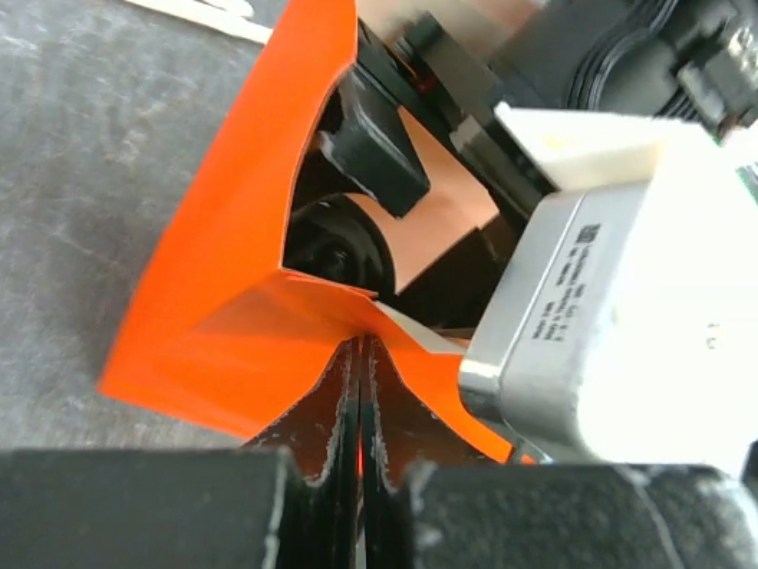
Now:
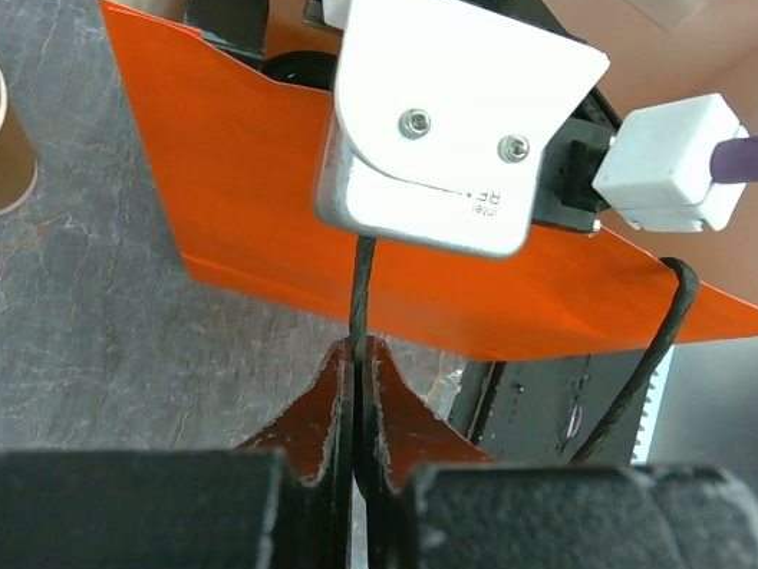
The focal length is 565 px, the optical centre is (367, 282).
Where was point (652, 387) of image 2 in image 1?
hidden
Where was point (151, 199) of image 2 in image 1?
[46, 247]
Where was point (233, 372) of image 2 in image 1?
hidden
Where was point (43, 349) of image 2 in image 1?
out of view
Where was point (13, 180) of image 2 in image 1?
out of view
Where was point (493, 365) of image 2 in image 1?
hidden
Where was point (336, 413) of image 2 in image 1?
on the gripper
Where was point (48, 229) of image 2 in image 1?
out of view
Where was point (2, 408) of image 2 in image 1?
out of view
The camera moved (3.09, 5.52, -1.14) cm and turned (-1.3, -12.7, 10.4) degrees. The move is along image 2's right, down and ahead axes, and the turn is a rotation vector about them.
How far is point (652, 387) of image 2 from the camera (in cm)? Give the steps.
In image 1: hidden, so can't triangulate
Depth ≈ 42.6 cm
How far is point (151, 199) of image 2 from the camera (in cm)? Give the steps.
In image 1: (46, 247)
Lens distortion: small
With the camera's turn undone = (46, 247) rotated by (1.3, 12.7, -10.4) degrees = (193, 280)
Disparity in y = 280 - 199 = 81 px
Pixels from centre = 280 - 282 = -2 px
Depth = (focal length · move down - pixels from centre · move ahead) / disparity = (565 · 5.52 - (-2) · (-1.14)) / 81 = (3118.8 - 2.28) / 81 = 3116.52 / 81 = 38.5 cm
